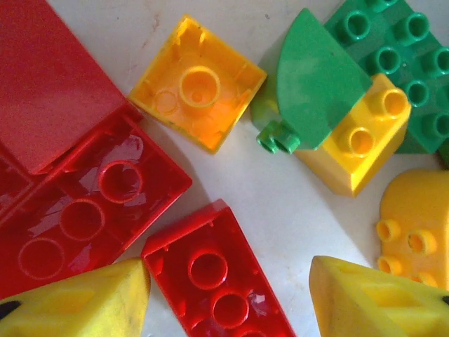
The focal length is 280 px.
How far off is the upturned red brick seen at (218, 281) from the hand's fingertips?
Something like 6 mm.
